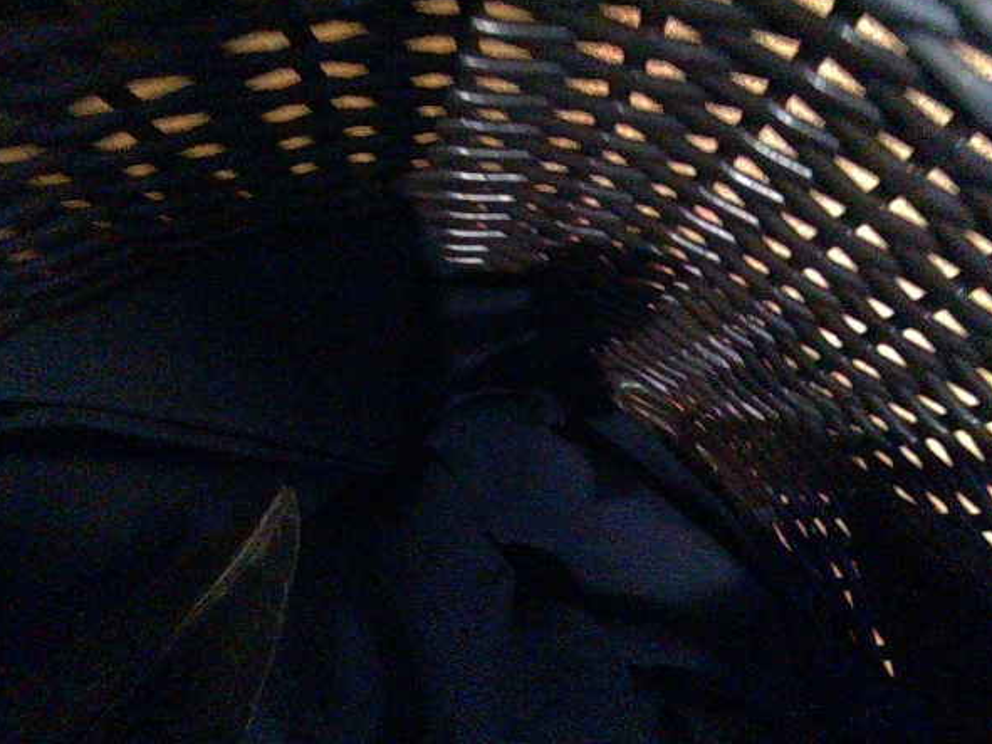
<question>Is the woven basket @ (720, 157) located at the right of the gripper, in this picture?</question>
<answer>Yes.</answer>
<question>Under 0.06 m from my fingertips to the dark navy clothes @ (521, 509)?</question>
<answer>No.</answer>
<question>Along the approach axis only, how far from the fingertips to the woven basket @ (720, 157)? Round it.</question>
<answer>Around 0.06 m forward.</answer>
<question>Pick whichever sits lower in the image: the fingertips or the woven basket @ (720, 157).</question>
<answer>The fingertips are lower in the image.</answer>
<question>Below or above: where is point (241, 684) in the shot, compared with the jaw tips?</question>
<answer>Point (241, 684) appears below the jaw tips in the shot.</answer>
